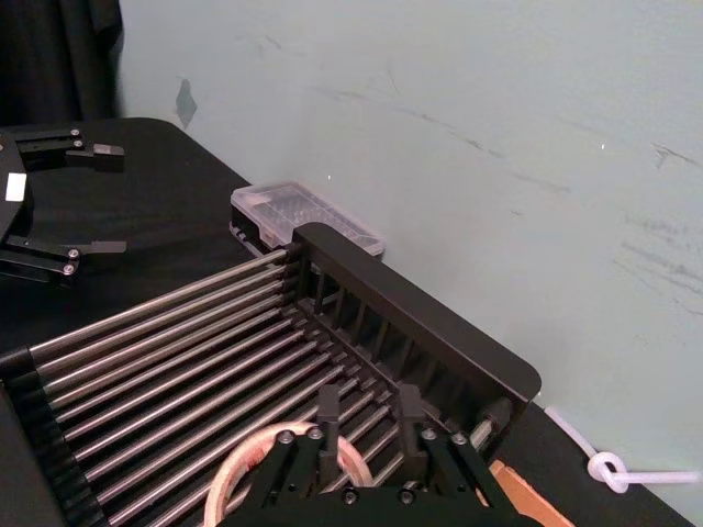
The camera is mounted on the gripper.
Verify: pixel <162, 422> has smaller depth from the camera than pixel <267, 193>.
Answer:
yep
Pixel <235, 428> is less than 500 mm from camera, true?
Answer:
yep
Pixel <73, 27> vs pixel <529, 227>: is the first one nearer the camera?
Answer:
nope
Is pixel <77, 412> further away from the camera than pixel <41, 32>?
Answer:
nope
